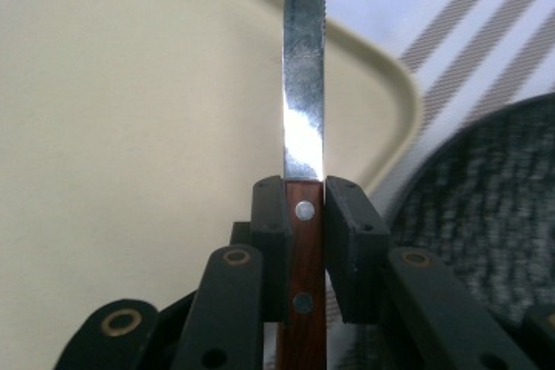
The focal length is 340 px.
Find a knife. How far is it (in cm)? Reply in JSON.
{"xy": [301, 333], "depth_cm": 8.9}
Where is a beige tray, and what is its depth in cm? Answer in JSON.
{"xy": [114, 96], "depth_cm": 18.6}
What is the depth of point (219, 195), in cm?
16.5
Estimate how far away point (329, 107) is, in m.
0.171
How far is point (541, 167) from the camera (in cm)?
13.6
